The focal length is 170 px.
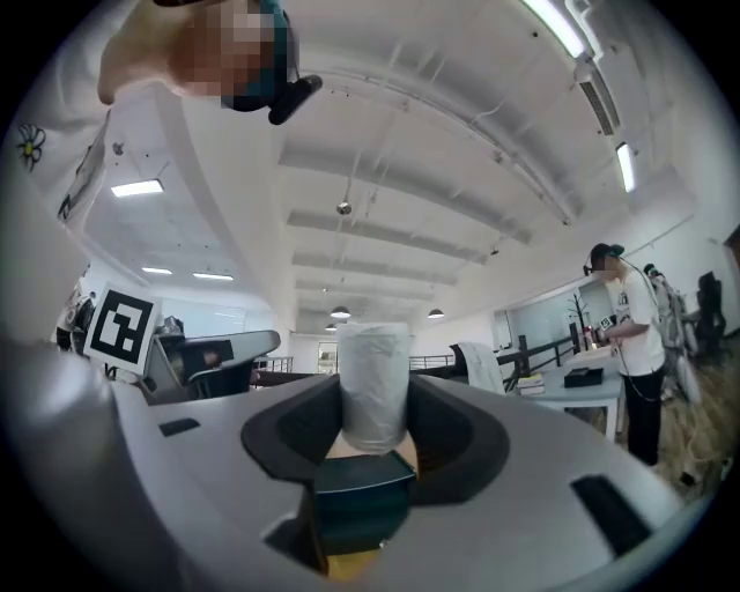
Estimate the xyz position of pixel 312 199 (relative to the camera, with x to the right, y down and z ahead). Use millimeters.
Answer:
(-1105, -1694, 2886)

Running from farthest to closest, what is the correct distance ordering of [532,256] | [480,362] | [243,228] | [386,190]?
[532,256]
[386,190]
[243,228]
[480,362]

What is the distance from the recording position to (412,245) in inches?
159.11

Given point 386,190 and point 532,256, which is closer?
point 386,190

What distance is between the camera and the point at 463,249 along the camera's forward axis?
4446 millimetres

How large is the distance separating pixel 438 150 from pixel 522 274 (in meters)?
4.041

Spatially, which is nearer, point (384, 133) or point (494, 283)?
point (384, 133)

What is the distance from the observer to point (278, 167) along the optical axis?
2.011m

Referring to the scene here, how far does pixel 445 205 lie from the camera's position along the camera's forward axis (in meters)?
2.740

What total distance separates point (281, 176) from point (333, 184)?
0.857 m

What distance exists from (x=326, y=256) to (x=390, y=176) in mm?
2859

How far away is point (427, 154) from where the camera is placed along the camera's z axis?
6.617 feet

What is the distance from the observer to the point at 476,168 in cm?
211.6

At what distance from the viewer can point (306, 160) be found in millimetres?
2050

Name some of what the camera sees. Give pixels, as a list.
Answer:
- green box (359, 504)
- person (620, 337)
- roll (374, 380)

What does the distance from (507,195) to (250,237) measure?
418.4 centimetres

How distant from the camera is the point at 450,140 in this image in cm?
176.4

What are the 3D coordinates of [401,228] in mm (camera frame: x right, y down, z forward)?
(627, -1407, 3703)
